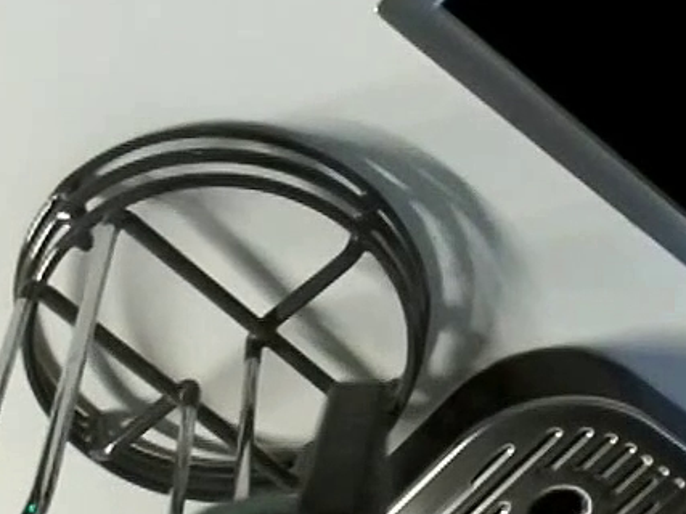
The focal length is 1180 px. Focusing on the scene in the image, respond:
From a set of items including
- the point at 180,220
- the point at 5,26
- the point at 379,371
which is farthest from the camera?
the point at 379,371

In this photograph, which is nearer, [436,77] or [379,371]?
[436,77]

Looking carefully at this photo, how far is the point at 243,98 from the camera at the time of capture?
455 millimetres

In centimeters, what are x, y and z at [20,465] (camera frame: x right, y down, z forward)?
(-14.1, 9.2, 53.6)

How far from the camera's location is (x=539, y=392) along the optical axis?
49.7cm

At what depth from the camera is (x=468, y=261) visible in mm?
492

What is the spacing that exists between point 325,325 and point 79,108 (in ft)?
0.43

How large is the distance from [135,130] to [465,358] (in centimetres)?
17.0

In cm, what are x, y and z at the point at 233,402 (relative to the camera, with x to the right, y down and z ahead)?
(-4.7, 6.4, 52.2)

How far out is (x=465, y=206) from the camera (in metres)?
0.48

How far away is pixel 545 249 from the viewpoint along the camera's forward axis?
1.606 feet

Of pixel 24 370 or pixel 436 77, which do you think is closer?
pixel 436 77

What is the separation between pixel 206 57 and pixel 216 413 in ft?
0.53

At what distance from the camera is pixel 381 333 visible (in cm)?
50.8

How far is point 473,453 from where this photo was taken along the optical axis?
1.652ft

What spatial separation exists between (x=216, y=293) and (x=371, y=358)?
2.97 inches

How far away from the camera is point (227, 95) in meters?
0.46

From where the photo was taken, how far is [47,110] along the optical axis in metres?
0.46

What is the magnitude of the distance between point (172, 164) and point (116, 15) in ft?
0.19

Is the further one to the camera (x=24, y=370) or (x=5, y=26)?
(x=24, y=370)

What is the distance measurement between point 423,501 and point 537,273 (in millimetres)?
113

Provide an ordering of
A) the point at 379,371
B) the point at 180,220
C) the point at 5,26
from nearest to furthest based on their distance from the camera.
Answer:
the point at 5,26, the point at 180,220, the point at 379,371

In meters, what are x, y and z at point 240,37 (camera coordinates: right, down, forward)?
(-0.037, -0.080, 0.444)
